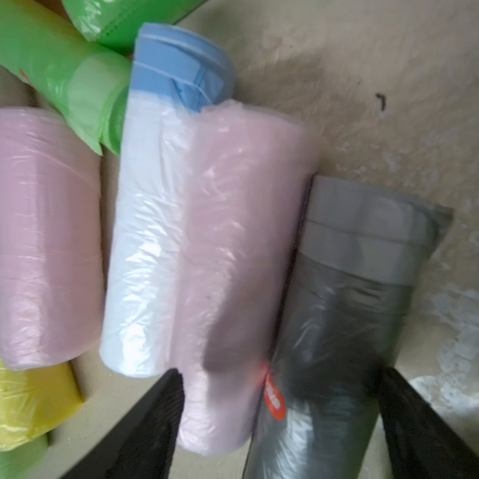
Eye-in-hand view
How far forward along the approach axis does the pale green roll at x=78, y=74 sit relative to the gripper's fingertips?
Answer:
Roughly 3.5 inches
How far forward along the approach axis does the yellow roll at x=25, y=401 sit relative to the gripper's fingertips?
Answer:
Roughly 1.9 inches
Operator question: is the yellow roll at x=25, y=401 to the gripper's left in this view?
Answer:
Yes
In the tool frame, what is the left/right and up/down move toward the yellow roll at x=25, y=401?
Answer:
6.7 inches to the left; 3.2 inches down
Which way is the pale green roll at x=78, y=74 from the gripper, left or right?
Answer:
Left
